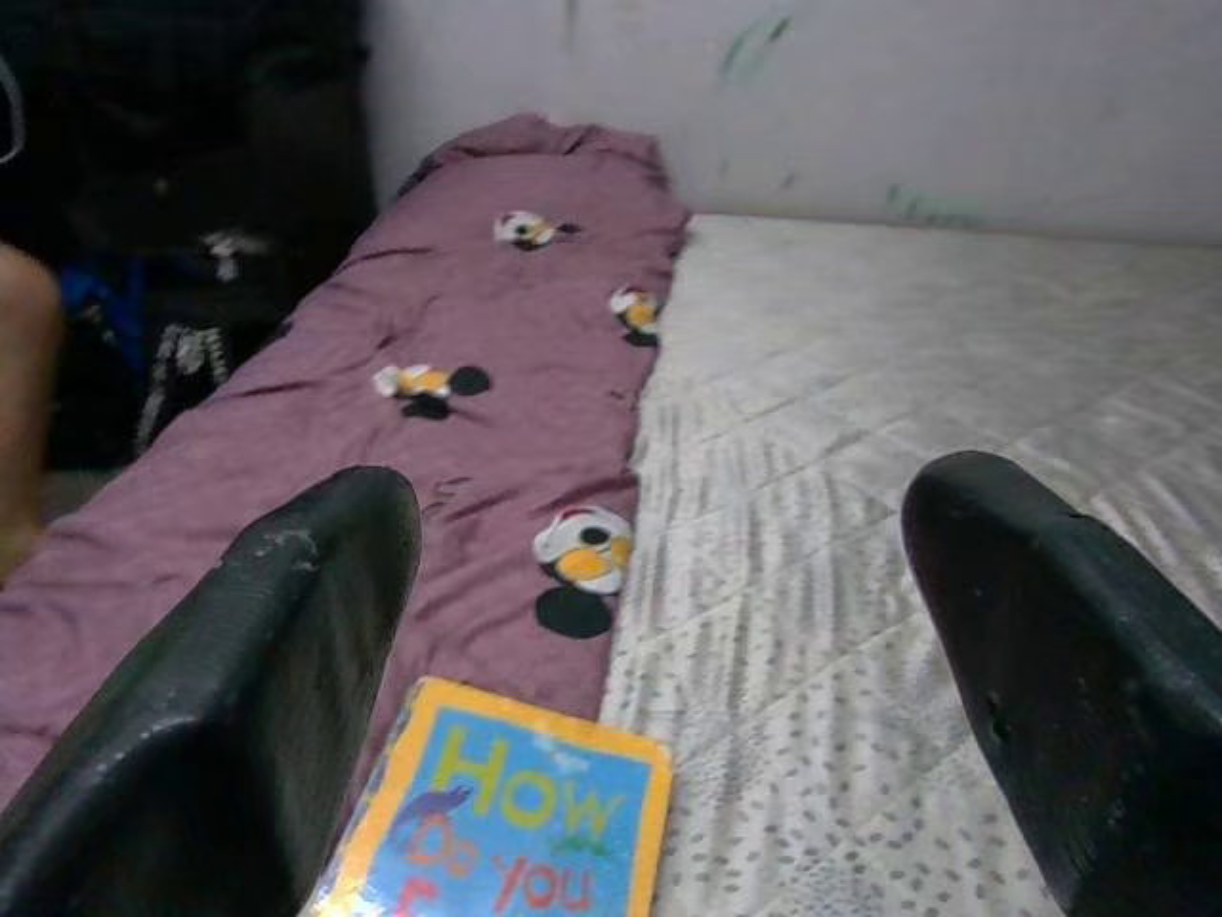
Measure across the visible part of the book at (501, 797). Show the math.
Real size: about 16.4 cm
Edge pixels: (363, 797), (669, 797)
Size in the image = 669 - 363 = 306 px
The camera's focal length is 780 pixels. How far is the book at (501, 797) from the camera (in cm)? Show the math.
Distance from the camera = focal length * real size / size in the image = 780 * 16.4 / 306 = 41.8 cm
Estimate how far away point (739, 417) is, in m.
0.82
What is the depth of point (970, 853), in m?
0.43
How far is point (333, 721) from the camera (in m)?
0.07
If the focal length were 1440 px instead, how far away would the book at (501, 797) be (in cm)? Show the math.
Distance from the camera = focal length * real size / size in the image = 1440 * 16.4 / 306 = 77.2 cm
